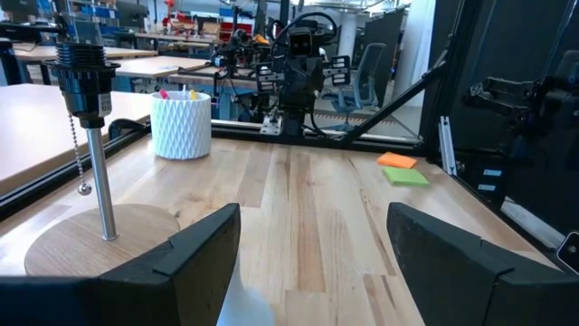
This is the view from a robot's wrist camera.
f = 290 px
> When you look at this picture and think about how far things are from the camera, which would you say is nearer, pixel (153, 86) or pixel (252, 232)?
Pixel (252, 232).
> In this picture, how far from the camera is pixel (343, 283)?
32.1 cm.
> Farther one, pixel (128, 41) or pixel (333, 151)?
Pixel (128, 41).
